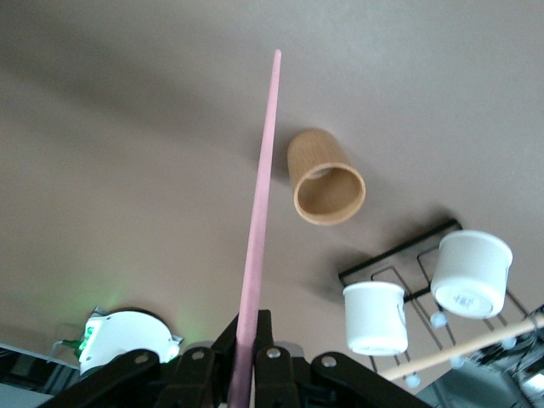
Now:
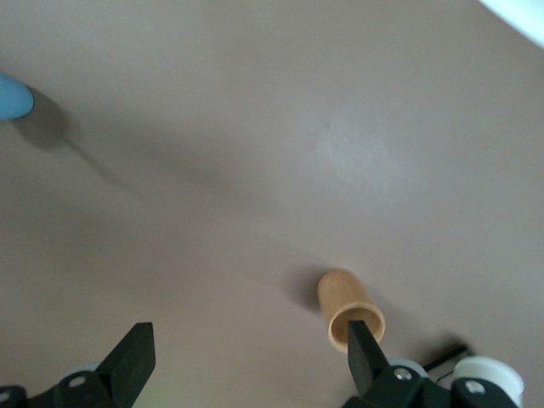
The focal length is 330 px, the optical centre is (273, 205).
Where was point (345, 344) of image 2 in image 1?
[315, 216]
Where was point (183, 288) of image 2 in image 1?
[119, 153]
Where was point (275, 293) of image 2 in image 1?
[236, 159]
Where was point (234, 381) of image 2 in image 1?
[195, 258]
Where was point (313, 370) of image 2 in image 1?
[282, 245]
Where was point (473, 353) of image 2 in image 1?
[462, 226]
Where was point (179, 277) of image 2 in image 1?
[113, 139]
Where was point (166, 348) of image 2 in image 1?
[112, 224]
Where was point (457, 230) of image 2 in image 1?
[472, 75]
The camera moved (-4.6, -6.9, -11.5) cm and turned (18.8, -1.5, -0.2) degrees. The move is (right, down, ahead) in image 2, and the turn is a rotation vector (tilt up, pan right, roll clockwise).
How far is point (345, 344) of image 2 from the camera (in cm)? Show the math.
Same point in image 1: (315, 216)
Lens distortion: small
With the camera's turn undone = (315, 216) rotated by (-18.8, 1.5, 0.2) degrees = (327, 330)
Parallax in x = 327 - 345 = -18 px
Pixels from centre = 327 - 273 = 54 px
Depth = (focal length * move right - pixels from centre * move ahead) / parallax = (330 * (-4.6) - 54 * (-11.5)) / (-18) = (-1518 - (-621)) / (-18) = -897 / (-18) = 49.8 cm
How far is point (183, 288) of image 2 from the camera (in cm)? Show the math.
Same point in image 1: (119, 153)
Lens distortion: small
With the camera's turn undone = (119, 153) rotated by (-18.8, 1.5, 0.2) degrees = (129, 262)
Parallax in x = 129 - 183 = -54 px
Pixels from centre = 129 - 273 = -144 px
Depth = (focal length * move right - pixels from centre * move ahead) / parallax = (330 * (-4.6) - (-144) * (-11.5)) / (-54) = (-1518 - 1656) / (-54) = -3174 / (-54) = 58.8 cm
